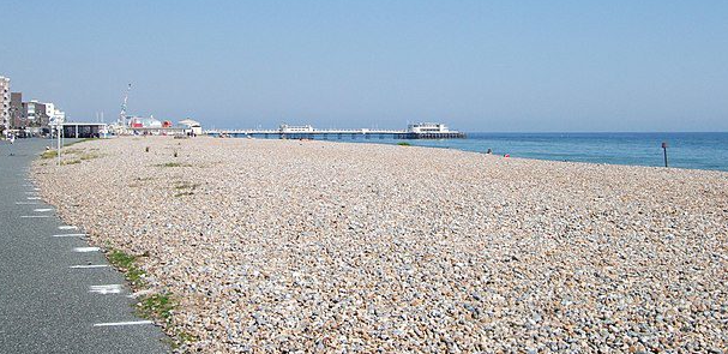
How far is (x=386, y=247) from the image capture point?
25.9 ft

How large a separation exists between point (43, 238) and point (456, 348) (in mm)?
6542

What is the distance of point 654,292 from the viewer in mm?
6066

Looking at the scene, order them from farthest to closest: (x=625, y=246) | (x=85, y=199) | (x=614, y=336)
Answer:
(x=85, y=199), (x=625, y=246), (x=614, y=336)

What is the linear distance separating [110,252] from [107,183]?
8997 mm

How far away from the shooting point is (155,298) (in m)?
5.95

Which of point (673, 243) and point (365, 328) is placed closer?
point (365, 328)

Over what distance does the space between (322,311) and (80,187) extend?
11.8 m

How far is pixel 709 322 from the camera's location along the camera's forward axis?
5.21 meters

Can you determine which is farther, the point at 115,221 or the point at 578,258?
the point at 115,221

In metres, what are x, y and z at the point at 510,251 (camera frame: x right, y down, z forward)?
(1.65, 0.84, 7.74)

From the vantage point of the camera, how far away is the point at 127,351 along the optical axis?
4661 millimetres

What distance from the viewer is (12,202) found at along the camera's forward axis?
12899 millimetres

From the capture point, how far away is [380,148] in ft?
143

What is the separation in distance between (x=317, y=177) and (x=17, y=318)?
11.7 meters

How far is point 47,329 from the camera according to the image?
507 centimetres

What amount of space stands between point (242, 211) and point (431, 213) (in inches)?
117

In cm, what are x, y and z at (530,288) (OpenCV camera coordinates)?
(149, 100, 612)

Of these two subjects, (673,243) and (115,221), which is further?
(115,221)

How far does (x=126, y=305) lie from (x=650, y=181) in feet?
49.2

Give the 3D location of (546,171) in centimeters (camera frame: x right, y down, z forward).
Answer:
(567, -19, 2131)

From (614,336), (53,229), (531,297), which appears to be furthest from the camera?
(53,229)

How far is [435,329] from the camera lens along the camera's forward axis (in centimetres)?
496
